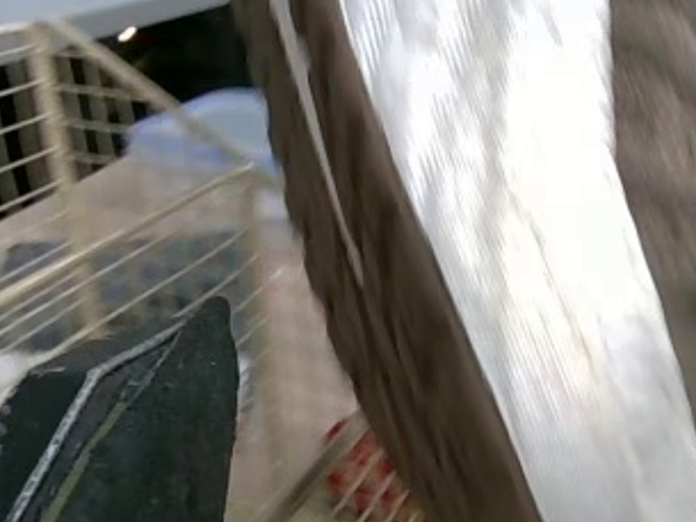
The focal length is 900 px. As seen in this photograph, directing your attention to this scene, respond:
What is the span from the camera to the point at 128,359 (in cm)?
7.9

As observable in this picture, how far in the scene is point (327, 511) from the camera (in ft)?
1.33

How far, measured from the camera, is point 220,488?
98 mm

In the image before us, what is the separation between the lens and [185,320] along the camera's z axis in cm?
8.9

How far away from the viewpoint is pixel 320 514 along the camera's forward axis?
0.41m
